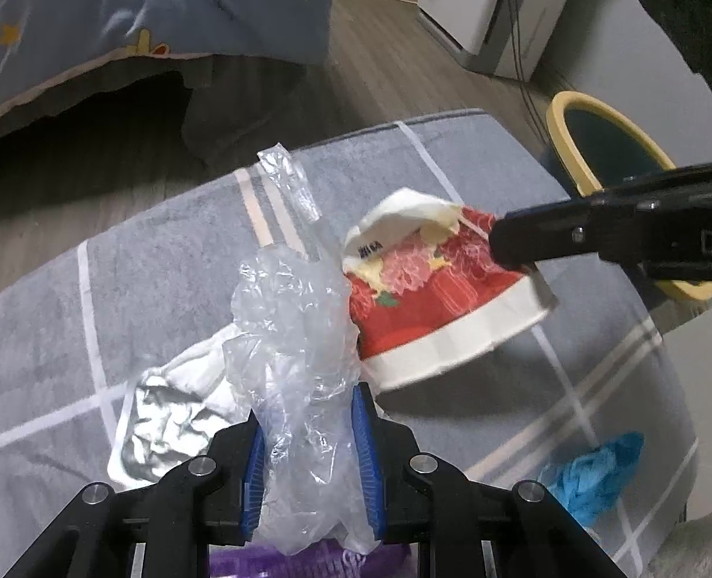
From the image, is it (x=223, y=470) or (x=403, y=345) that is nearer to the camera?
(x=223, y=470)

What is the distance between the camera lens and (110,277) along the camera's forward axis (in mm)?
176

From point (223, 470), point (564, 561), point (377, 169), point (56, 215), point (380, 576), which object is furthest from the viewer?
point (56, 215)

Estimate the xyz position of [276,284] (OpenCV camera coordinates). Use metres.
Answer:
(-0.024, -0.001, 0.106)

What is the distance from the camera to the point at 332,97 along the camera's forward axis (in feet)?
2.07

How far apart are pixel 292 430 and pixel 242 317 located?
0.04 meters

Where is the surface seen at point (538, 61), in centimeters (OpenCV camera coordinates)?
(52.6, -63.5, 76.3)

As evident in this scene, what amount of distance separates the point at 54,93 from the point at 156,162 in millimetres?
225

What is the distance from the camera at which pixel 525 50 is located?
2.378 feet

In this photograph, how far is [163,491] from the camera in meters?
0.06

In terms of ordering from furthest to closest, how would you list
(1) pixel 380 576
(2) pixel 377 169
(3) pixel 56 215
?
(3) pixel 56 215 > (2) pixel 377 169 > (1) pixel 380 576

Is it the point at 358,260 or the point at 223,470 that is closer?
the point at 223,470

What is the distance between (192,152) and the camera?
0.51 m

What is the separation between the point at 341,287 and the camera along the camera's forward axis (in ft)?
0.40

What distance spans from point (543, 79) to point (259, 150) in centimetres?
85.6

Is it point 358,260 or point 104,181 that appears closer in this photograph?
point 358,260

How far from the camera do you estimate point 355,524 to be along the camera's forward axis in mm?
97

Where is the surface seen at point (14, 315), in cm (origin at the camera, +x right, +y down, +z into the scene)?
(-21.6, 1.3, 15.1)

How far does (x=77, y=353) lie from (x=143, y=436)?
0.07 meters

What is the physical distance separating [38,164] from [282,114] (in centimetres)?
50.8

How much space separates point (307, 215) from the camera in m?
0.20

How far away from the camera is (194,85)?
1.307 feet

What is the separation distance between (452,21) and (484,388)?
39.06 inches
